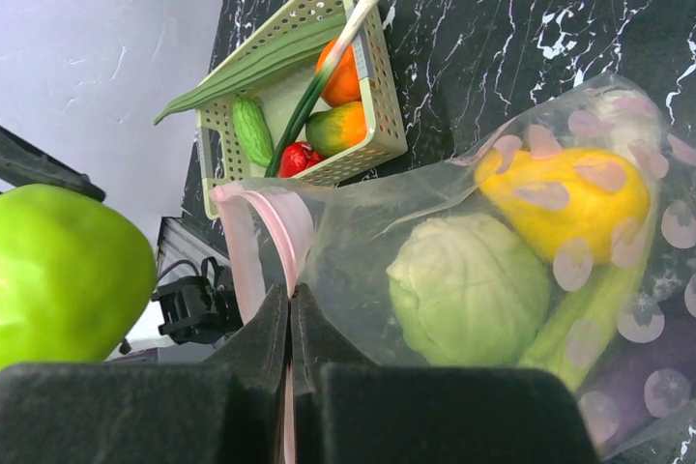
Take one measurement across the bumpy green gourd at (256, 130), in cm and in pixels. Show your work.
Actual size ≈ 4.4 cm
Edge pixels: (237, 137), (267, 127)
Size in the image = √((267 − 237)² + (137 − 127)²) = 32 px
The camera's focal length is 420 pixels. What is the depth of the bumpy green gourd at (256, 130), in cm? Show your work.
Depth = focal length × actual size / size in the image = 420 × 4.4 / 32 = 57.8 cm
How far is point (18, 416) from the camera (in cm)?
3.2
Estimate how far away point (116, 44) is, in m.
0.685
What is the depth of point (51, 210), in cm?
14.4
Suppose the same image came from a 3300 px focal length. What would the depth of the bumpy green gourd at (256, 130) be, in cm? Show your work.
Depth = focal length × actual size / size in the image = 3300 × 4.4 / 32 = 453.8 cm
